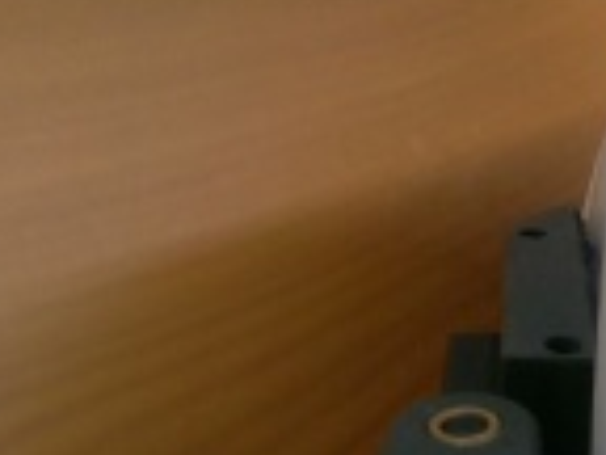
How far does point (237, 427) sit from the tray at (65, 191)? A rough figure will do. roughly 4 cm
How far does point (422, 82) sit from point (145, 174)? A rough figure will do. roughly 7 cm
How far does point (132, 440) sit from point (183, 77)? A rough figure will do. roughly 6 cm
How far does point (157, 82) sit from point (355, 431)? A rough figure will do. roughly 6 cm
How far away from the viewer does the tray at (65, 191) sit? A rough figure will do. Close to 13 cm.
